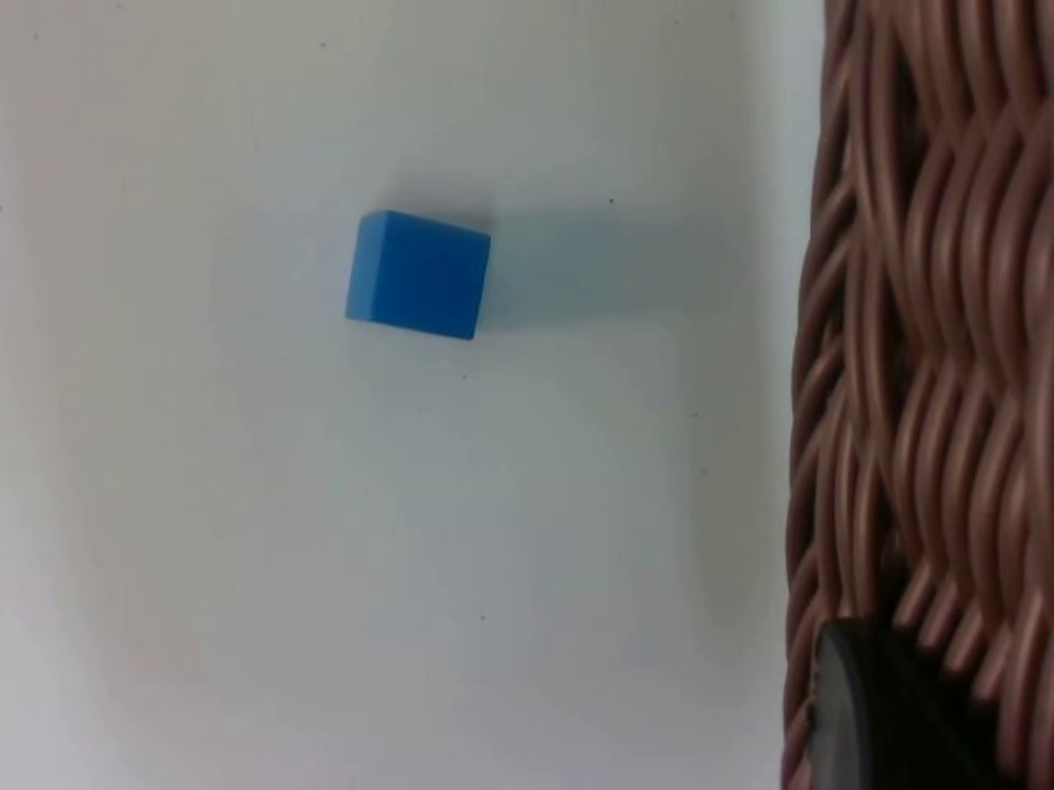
gripper opening for the smaller blue block: 3.7 cm
the smaller blue block z distance from camera: 26.2 cm
